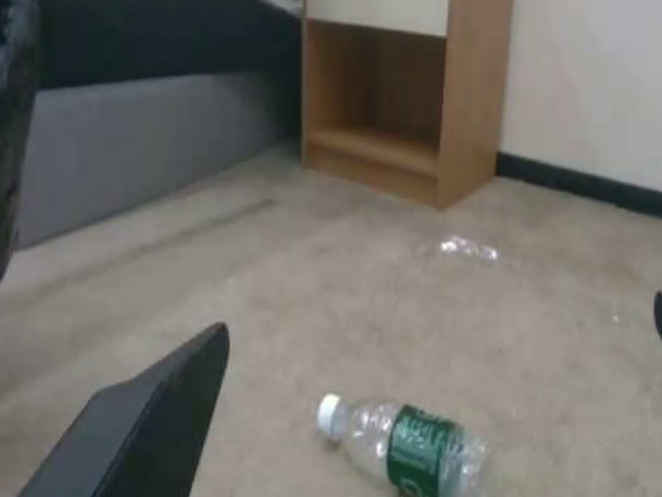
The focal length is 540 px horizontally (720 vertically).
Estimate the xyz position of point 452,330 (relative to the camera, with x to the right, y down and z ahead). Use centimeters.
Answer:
(17.6, 8.8, 75.2)

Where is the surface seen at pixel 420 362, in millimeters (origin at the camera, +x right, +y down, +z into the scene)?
(117, 111, 686)

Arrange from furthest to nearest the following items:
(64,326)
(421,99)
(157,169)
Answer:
1. (421,99)
2. (157,169)
3. (64,326)

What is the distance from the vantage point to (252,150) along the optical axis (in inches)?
54.86

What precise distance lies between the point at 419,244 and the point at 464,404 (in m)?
0.41

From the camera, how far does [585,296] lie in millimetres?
844

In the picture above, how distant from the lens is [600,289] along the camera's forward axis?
85.9 centimetres

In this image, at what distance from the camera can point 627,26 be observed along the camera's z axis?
1.13 meters

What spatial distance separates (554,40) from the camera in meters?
1.23

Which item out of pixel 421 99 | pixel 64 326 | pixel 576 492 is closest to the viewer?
pixel 576 492

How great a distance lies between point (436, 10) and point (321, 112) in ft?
1.29

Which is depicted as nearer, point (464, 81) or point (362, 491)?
point (362, 491)

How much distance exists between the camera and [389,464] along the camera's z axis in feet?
1.60

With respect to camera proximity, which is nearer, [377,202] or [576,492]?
[576,492]

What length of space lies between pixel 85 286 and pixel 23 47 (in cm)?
51.9

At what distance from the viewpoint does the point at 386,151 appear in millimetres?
1241

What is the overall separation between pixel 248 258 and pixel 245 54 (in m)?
0.51

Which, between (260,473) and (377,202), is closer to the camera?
(260,473)

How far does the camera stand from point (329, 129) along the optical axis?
1.37m

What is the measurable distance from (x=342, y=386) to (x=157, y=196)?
0.65 m

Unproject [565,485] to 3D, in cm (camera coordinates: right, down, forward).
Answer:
(23.7, 18.0, 51.0)

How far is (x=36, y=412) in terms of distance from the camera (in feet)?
2.00

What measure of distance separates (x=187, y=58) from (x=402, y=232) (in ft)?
1.72
